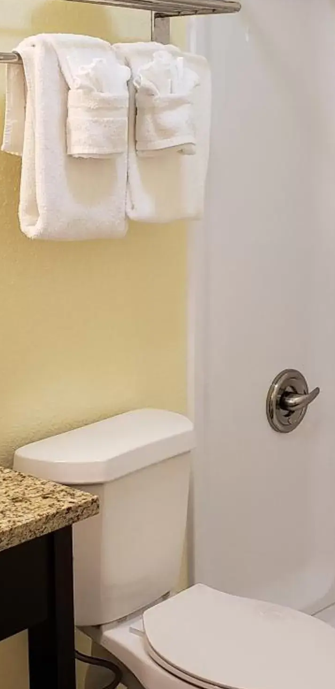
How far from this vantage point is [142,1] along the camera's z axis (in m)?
2.01

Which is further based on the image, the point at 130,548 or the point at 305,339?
the point at 305,339

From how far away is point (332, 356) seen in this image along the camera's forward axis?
2.96 metres

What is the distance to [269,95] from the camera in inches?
104

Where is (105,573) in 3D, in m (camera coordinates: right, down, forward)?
(-0.11, 0.42, 2.04)

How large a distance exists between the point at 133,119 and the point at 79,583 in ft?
2.80

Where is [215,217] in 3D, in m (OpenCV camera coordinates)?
(0.11, -0.29, 2.53)

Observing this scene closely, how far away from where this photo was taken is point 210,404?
2577 mm

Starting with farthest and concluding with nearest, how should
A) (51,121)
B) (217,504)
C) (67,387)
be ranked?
(217,504), (67,387), (51,121)

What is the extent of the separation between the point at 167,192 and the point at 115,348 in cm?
37

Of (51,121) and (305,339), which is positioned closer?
(51,121)

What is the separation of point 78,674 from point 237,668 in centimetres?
61

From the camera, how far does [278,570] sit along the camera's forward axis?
2.88m

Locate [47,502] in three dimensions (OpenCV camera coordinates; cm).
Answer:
(-16, 22, 152)

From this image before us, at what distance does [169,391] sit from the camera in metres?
2.46

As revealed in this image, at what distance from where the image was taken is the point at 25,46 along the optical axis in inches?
73.3

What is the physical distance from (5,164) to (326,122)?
111 cm

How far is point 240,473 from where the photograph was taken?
8.85 feet

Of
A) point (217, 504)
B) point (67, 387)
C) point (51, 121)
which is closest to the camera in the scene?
point (51, 121)

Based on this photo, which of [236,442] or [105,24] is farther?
[236,442]

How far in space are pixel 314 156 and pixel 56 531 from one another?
1.57 m

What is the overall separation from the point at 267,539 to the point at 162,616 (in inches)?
32.3

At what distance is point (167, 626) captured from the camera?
2.01 metres
